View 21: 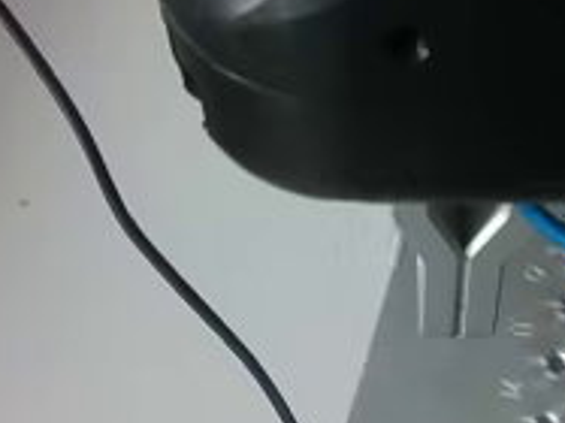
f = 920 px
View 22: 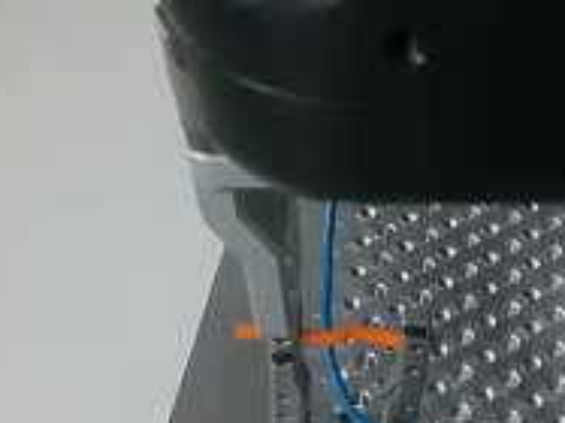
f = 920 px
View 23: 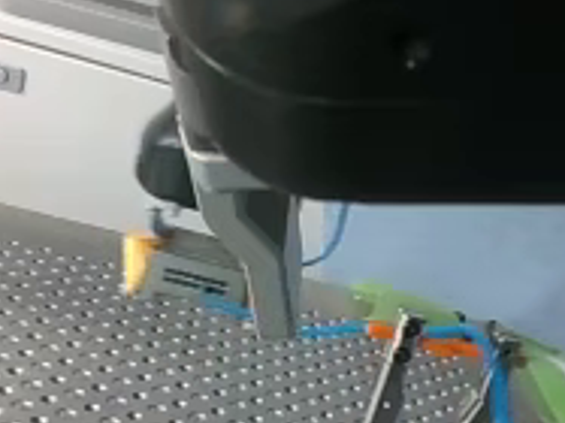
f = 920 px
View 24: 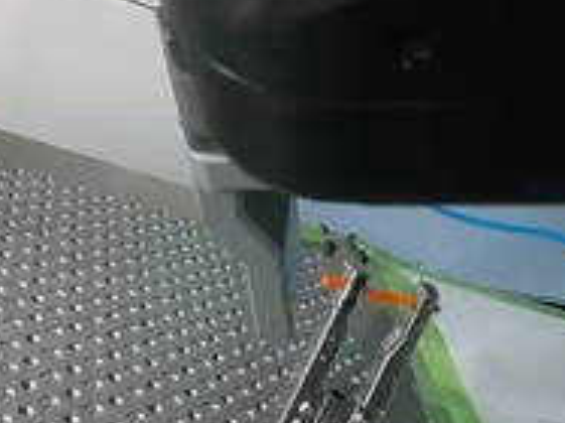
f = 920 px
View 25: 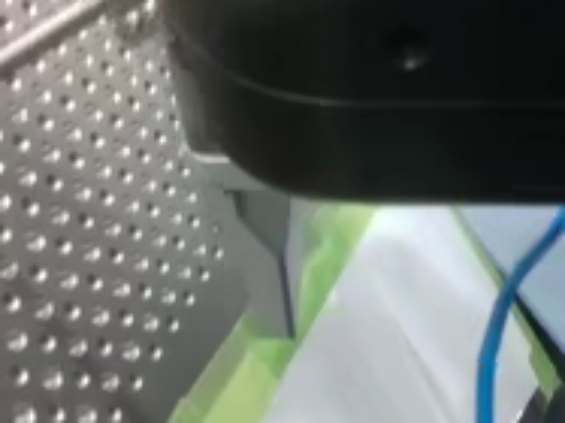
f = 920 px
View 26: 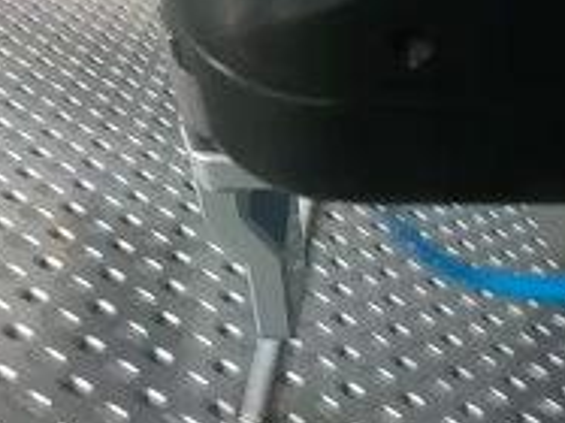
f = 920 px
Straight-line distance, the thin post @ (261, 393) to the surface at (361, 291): 4.0 in.
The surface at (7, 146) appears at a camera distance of 15.0 in.
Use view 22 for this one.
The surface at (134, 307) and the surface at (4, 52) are 9.7 in apart.
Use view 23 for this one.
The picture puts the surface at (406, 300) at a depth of 26.7 in.
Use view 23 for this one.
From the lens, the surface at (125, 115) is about 44.1 in away.
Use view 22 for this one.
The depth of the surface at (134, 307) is 16.2 in.
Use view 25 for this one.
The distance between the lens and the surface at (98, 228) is 15.9 in.
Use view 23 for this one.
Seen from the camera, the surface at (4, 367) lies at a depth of 18.5 in.
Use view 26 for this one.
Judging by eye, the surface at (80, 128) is 16.4 in from the camera.
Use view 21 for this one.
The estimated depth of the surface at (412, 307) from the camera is 11.8 in.
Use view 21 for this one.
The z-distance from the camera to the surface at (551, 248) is 11.5 in.
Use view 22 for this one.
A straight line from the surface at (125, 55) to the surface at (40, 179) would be 5.3 in long.
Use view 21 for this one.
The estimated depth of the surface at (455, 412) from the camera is 10.8 in.
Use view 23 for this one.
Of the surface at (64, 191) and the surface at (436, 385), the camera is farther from the surface at (64, 191).
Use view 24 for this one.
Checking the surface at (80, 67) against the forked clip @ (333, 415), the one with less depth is the forked clip @ (333, 415).
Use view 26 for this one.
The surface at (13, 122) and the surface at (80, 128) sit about 1.1 in from each other.
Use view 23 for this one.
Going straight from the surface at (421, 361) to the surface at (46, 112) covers 26.0 in.
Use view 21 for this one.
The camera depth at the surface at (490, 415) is 10.6 in.
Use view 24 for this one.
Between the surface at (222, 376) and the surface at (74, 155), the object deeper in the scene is the surface at (74, 155).
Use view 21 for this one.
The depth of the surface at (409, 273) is 12.1 in.
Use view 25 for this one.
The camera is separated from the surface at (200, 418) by 16.1 in.
